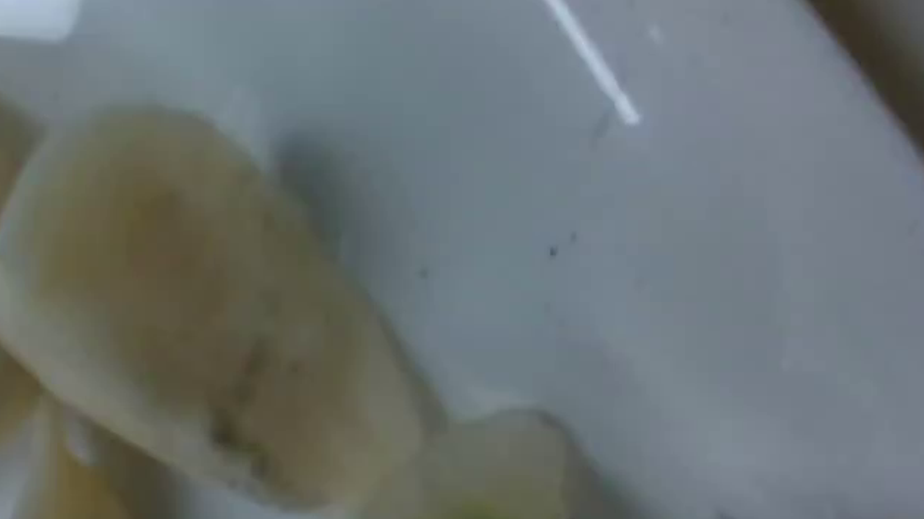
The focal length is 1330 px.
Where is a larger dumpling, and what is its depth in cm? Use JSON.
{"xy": [173, 305], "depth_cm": 13.7}
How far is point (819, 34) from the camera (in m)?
0.134
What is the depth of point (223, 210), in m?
0.139
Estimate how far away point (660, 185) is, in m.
0.142
